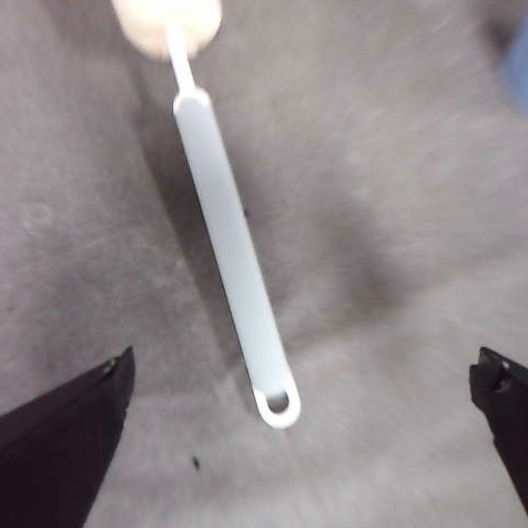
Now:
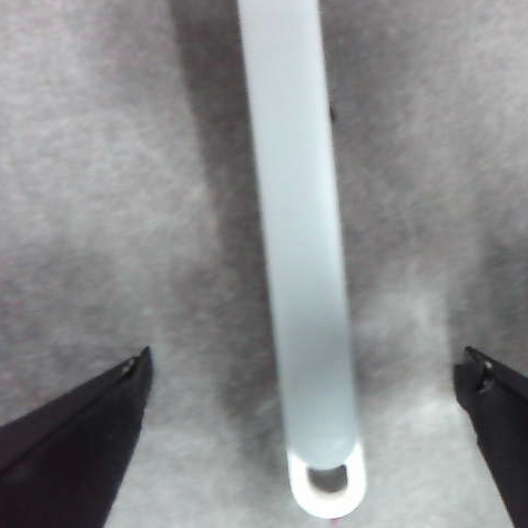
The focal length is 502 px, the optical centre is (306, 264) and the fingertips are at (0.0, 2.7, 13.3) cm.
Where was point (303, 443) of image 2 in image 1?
[261, 382]
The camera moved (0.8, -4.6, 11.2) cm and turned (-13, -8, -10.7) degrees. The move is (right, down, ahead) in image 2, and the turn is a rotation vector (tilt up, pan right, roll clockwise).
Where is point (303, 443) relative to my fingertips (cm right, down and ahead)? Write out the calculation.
In image 1: (261, 382)
Lens distortion: small
Corrected for the turn = (261, 382) rotated by (13, 8, 10.7) degrees = (321, 263)
Shift in y = 263 − 443 = -180 px
Pixels from centre = 263 − 264 = -1 px
Depth = (focal length × move down − pixels from centre × move ahead) ÷ shift = (502 × (-4.6) − (-1) × 11.2) ÷ (-180) = (-2309.2 − (-11.2)) ÷ (-180) = -2298 ÷ (-180) = 12.8 cm
Right of the camera = (x − centre x) × depth ÷ focal length = (303 − 306) × 12.8 ÷ 502 = -0.1 cm
Down from the camera = (y − centre y) × depth ÷ focal length = (443 − 264) × 12.8 ÷ 502 = 4.6 cm
From the fingertips = (right, down, depth) − fingertips = (-0.1, 4.6, 12.8) − (0.0, 2.7, 13.3) = (-0.1, 1.9, -0.5) cm
Between the fingers? maybe
